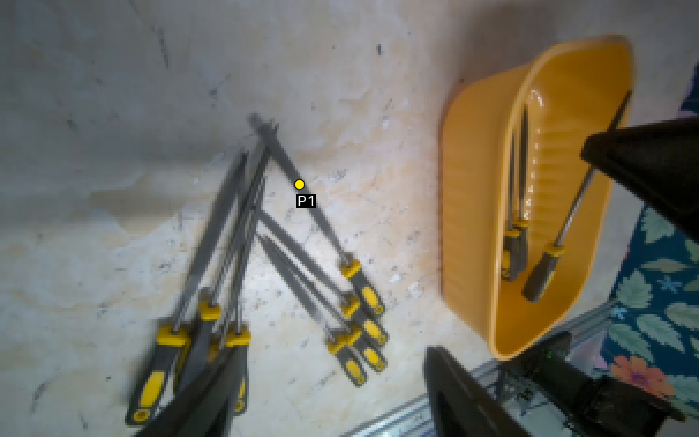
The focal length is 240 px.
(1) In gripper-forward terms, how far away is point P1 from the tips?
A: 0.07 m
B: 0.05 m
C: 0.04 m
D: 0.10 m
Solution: D
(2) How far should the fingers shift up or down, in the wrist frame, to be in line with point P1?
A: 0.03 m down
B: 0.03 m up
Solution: B
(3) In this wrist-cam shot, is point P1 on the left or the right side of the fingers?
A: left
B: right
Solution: A
